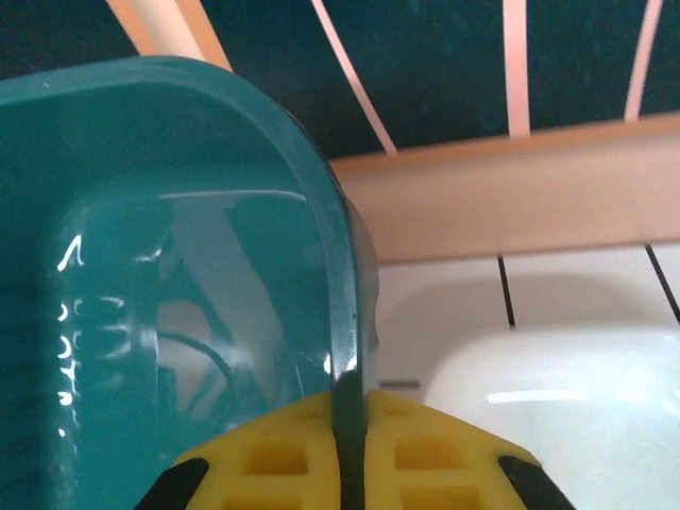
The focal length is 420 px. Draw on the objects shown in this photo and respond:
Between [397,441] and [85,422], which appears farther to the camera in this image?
[85,422]

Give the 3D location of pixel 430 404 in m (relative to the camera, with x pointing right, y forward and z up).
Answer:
(0.058, 0.267, -0.092)

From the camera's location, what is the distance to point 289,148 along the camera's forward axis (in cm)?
8.1

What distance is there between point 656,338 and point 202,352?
269 mm

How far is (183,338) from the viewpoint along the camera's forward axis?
147mm

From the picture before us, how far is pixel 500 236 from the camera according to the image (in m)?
0.30

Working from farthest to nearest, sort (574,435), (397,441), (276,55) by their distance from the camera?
(574,435) → (276,55) → (397,441)

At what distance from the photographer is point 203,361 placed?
0.476 feet

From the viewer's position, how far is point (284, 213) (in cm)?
13.6

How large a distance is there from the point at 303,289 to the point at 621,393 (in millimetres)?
208

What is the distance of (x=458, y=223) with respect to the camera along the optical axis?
0.964ft

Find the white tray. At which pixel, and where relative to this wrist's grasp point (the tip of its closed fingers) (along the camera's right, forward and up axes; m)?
(553, 393), offset (0.122, 0.150, -0.044)

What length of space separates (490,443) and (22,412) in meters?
0.17

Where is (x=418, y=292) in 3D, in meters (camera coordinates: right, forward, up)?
(0.059, 0.317, -0.025)

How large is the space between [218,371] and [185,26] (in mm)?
162

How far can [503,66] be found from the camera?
0.20m

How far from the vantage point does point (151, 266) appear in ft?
0.49

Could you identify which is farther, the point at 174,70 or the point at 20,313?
the point at 20,313
